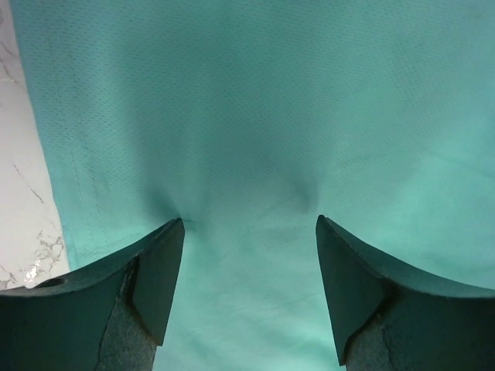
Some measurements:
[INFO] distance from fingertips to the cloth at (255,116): 0.054 meters
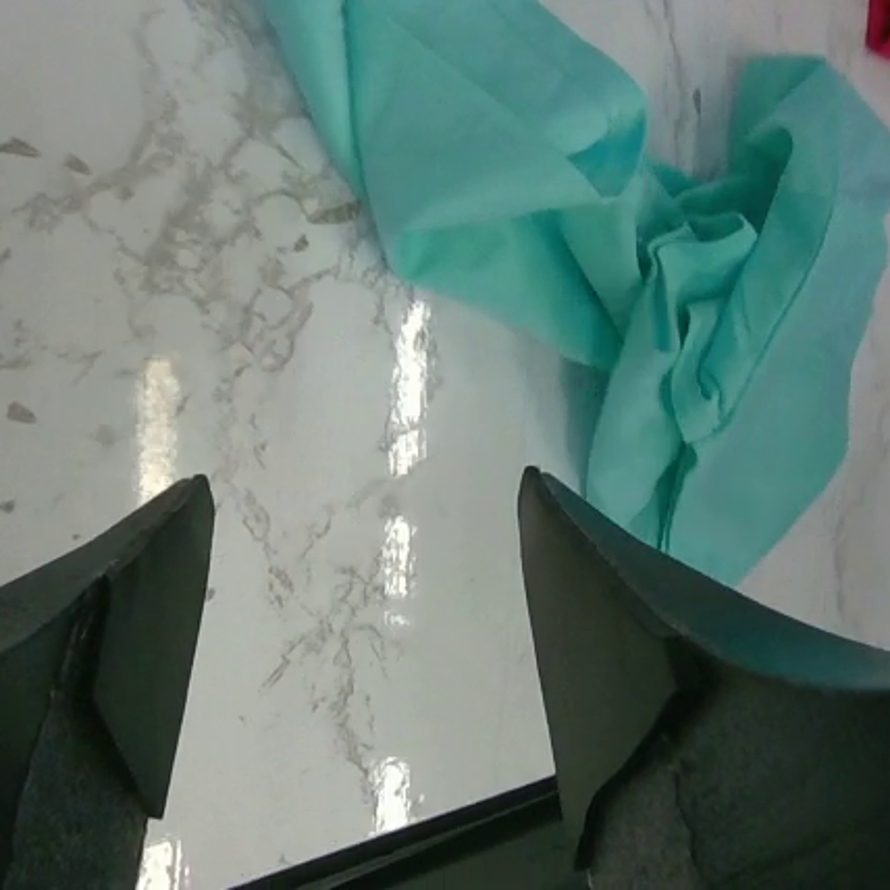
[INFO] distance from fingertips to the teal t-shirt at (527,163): 0.198 meters
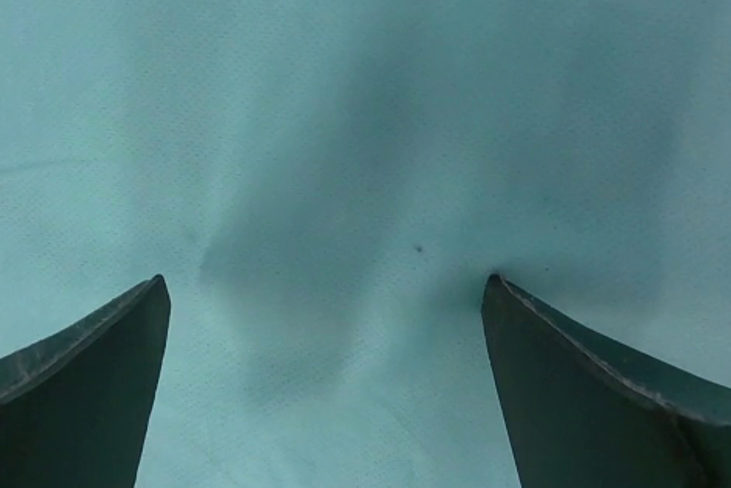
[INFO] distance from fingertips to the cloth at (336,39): 0.063 meters
